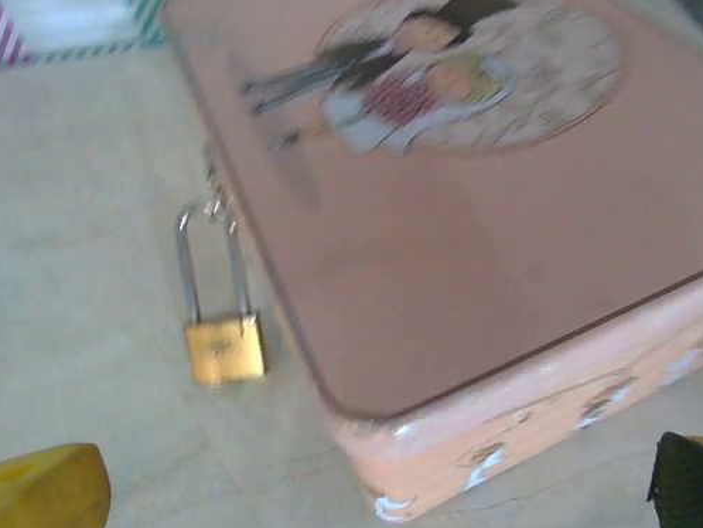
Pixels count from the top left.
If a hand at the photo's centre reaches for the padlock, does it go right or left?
left
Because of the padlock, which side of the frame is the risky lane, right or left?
left
